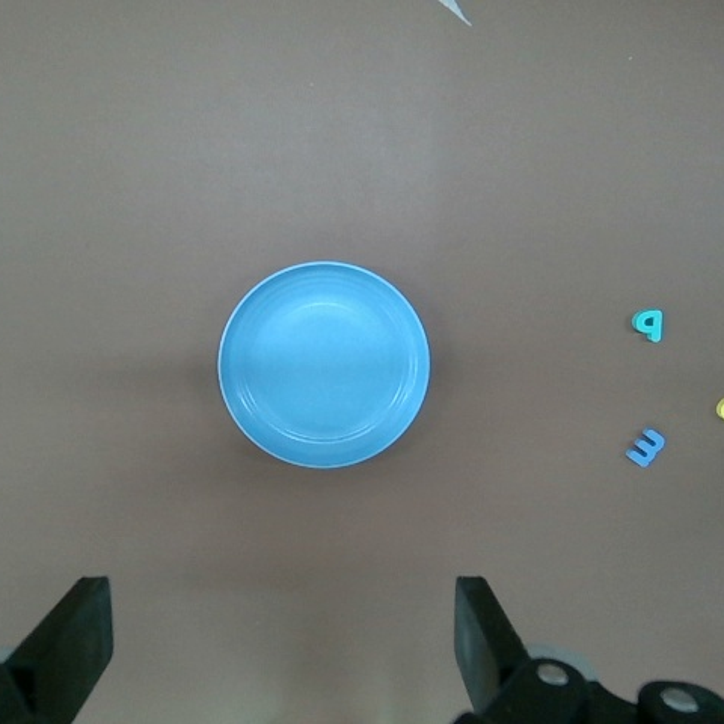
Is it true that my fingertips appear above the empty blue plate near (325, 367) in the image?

No.

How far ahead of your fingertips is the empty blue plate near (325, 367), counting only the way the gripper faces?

Only counting the approach direction, the empty blue plate near (325, 367) is forward of the fingertip plane by 405 mm.

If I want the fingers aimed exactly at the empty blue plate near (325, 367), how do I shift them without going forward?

The alignment correction needed for the empty blue plate near (325, 367) in the tool frame is 13 mm right and 28 mm up.

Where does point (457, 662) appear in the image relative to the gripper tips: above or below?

In the image, point (457, 662) is below the gripper tips.

